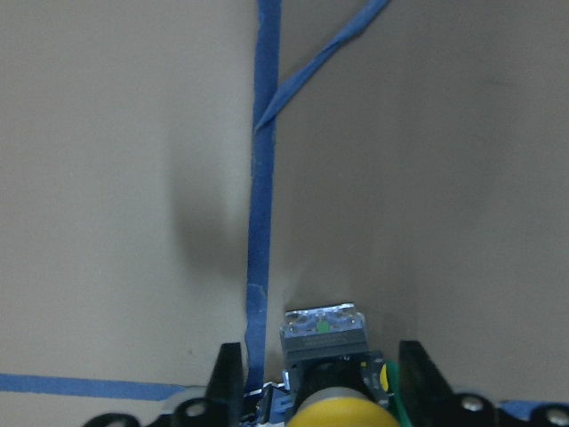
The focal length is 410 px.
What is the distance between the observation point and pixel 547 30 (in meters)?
0.166

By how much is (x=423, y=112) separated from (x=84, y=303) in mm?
176

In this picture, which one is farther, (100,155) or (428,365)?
(100,155)

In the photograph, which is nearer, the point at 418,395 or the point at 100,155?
the point at 418,395

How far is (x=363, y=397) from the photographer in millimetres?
129

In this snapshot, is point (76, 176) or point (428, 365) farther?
point (76, 176)

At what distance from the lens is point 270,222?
0.605 ft

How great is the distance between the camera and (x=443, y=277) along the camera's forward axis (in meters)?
0.189

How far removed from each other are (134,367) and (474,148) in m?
0.187

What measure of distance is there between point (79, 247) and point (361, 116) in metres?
0.139

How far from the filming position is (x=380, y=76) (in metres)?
0.170

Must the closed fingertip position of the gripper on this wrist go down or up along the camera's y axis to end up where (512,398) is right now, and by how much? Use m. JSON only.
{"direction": "down", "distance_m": 0.033}

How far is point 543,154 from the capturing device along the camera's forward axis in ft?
0.580

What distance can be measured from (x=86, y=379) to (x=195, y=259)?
0.275 ft

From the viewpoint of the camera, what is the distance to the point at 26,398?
8.07 inches

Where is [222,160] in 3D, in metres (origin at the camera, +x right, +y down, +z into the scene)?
(-0.028, -0.024, 0.178)

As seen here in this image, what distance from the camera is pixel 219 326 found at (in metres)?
0.196

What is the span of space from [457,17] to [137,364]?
21.0 centimetres

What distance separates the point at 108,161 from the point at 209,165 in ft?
0.143

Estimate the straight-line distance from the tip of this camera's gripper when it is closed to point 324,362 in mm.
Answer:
2

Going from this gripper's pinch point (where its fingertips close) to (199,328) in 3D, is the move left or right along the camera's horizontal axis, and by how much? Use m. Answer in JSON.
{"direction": "left", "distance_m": 0.054}

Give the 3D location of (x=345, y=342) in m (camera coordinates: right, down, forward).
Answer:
(0.023, 0.051, 0.165)

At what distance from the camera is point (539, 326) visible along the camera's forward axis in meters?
0.195

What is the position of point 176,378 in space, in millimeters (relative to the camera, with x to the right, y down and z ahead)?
(-54, 80, 202)

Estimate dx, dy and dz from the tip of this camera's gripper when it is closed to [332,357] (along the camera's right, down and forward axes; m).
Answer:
(0.005, -0.002, 0.000)
